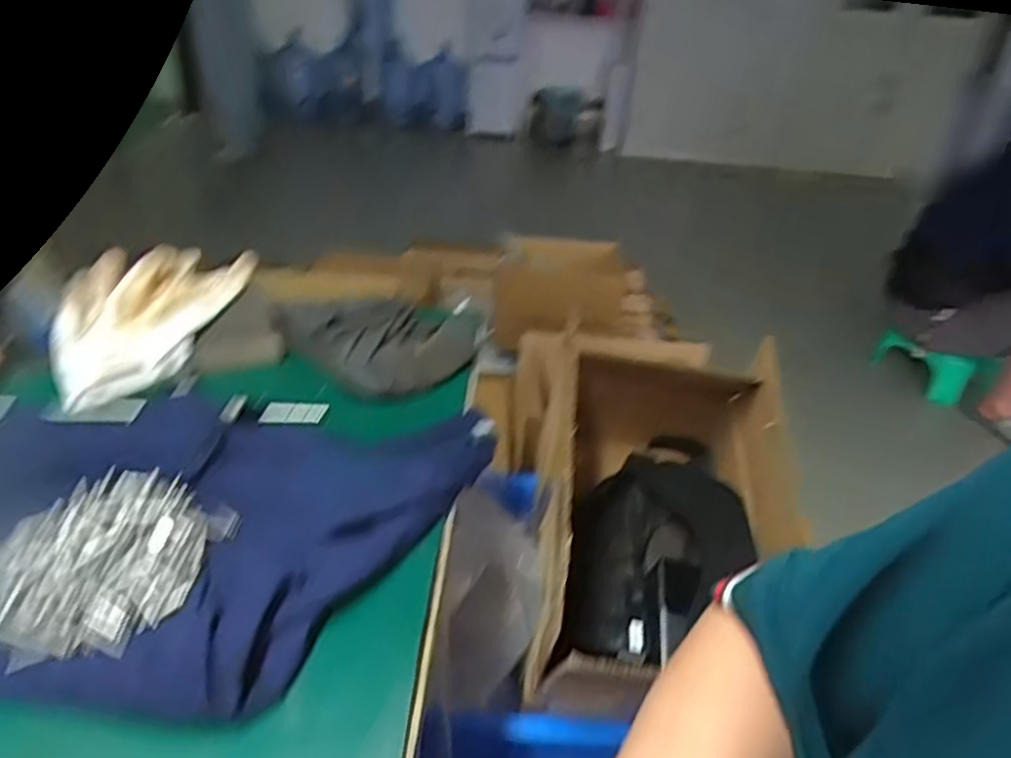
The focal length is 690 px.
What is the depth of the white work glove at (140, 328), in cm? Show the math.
Edges: (49, 339), (257, 264)
Real size ≈ 17.8 cm
Size in pixels = √((257 − 49)² + (339 − 264)²) = 221 px
Depth = focal length × real size / size in pixels = 690 × 17.8 / 221 = 55.6 cm
